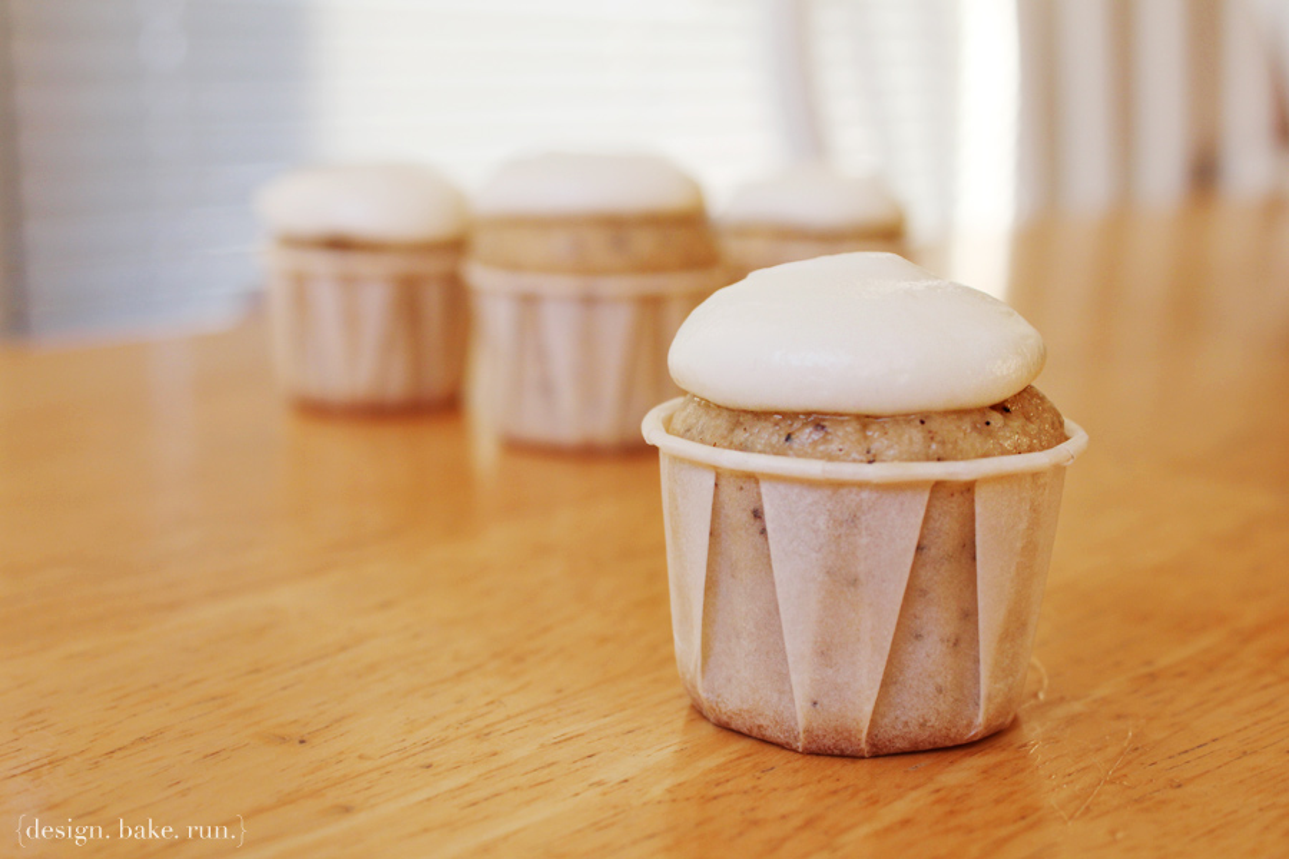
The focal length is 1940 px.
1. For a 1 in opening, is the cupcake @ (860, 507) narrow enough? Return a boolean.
False
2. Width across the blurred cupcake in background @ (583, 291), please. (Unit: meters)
0.070
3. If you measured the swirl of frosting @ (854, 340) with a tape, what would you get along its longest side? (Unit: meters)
0.051
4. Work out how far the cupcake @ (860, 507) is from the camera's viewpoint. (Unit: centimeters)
26.9
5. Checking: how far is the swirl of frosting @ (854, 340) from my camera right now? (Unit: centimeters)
26.8
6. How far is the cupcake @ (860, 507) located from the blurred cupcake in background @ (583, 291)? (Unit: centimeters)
19.6
